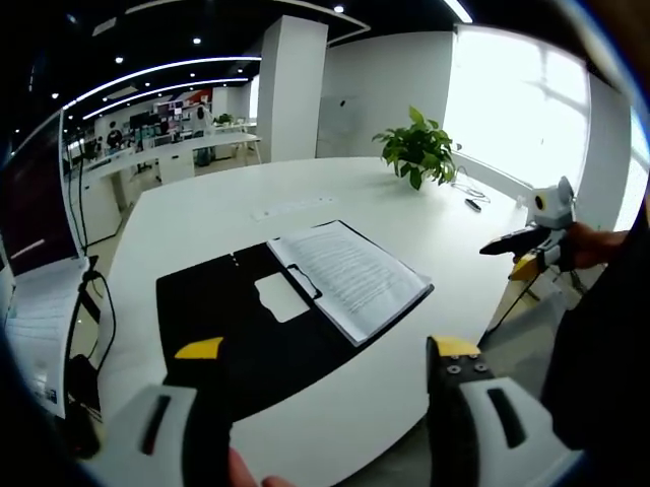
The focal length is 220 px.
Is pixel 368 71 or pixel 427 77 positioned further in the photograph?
pixel 368 71

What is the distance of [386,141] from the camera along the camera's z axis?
0.935 metres

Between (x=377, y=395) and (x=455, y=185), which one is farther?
(x=455, y=185)

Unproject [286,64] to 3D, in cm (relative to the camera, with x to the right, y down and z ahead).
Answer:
(-52.6, -232.0, 199.9)

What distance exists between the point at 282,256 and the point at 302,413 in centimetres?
30.3

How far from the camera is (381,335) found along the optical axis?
1.010ft

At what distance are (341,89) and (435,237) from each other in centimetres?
335.2

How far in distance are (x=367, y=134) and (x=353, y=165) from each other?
2016 millimetres

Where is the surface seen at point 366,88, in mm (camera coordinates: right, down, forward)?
(565, -2287, 2510)

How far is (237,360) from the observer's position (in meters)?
0.247

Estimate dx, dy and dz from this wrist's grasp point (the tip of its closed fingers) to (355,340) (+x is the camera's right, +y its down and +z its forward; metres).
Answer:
(0.037, 0.081, 0.171)

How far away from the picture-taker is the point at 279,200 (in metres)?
0.686

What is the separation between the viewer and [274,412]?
7.71 inches

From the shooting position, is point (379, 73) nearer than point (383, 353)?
No

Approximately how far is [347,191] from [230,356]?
27.69 inches

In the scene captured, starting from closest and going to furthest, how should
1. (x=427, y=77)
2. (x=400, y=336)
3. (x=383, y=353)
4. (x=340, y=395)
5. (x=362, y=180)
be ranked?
(x=340, y=395)
(x=383, y=353)
(x=400, y=336)
(x=362, y=180)
(x=427, y=77)

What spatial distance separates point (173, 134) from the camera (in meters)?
2.712

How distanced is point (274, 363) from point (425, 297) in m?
0.296

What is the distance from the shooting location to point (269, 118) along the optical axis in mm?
2421

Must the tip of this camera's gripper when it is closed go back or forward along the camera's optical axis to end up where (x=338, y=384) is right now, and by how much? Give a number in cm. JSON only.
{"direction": "forward", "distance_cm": 12.3}

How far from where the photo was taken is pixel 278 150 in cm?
271.4

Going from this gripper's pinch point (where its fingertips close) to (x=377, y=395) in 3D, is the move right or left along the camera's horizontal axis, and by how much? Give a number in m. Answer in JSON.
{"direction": "right", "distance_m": 0.062}

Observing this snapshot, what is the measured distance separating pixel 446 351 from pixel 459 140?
2.688 m

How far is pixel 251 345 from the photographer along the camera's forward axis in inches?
10.69

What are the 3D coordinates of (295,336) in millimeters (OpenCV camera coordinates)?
(-49, 137, 295)

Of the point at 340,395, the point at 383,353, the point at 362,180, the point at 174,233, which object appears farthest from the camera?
the point at 362,180

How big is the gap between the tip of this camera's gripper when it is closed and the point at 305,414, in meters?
0.174
